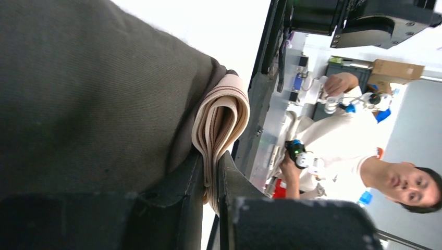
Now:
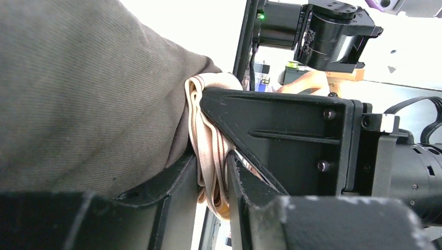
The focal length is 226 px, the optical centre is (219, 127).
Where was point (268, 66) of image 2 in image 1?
[306, 58]
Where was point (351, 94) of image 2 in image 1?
[404, 94]
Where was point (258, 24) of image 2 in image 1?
[291, 6]
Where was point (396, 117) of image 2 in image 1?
moved
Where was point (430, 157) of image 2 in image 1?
out of view
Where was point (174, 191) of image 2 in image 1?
on the gripper
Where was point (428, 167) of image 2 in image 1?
out of view
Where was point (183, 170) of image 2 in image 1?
on the gripper
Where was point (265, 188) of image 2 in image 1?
on the gripper
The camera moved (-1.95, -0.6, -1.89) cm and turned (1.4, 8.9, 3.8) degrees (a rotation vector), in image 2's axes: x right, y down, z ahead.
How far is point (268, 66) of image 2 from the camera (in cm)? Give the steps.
Match in image 1: (306, 58)
Lens distortion: small
Corrected for the turn = (306, 58) rotated by (-1.4, -8.9, -3.8) degrees = (263, 63)
Shift in x = 263 − 268 = -5 px, too small to triangulate
Estimated depth ≈ 78.8 cm
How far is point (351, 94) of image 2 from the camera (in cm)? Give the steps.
Match in image 1: (404, 94)
Lens distortion: small
Corrected for the turn = (404, 94) rotated by (-1.4, -8.9, -3.8) degrees = (349, 93)
Shift in x = 349 − 351 = -2 px, too small to triangulate
Estimated depth ≈ 210.4 cm
